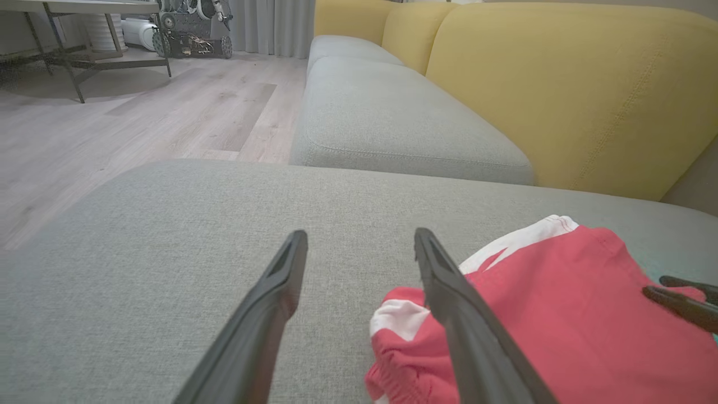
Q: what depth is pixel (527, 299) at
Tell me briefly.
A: In camera coordinates, pixel (527, 299) has a depth of 0.212 meters.
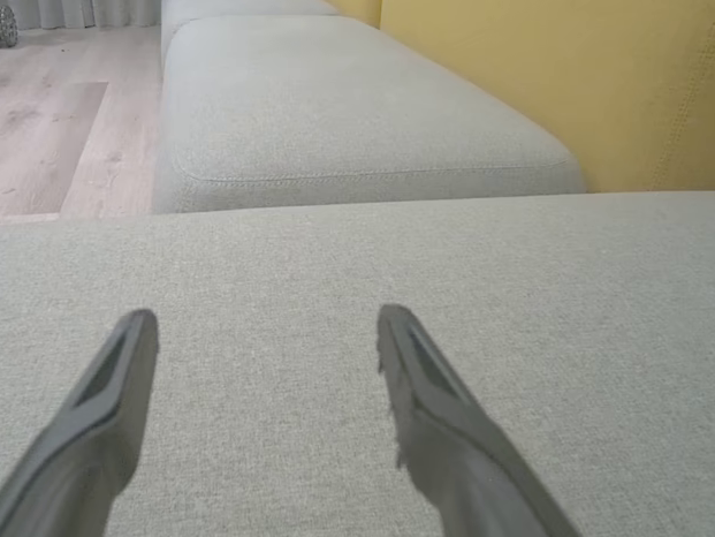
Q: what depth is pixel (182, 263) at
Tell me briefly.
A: In camera coordinates, pixel (182, 263) has a depth of 0.408 meters.
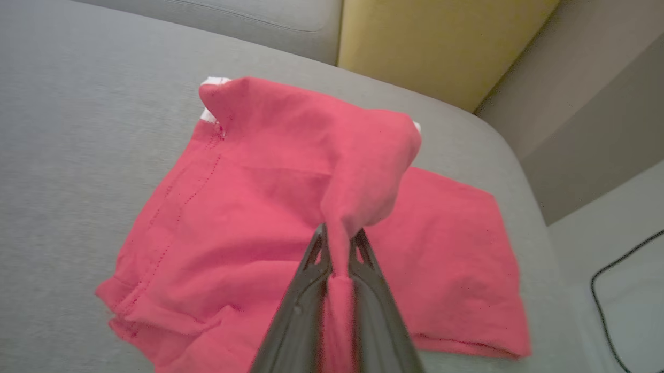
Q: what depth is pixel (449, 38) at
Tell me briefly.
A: In camera coordinates, pixel (449, 38) has a depth of 0.453 meters.
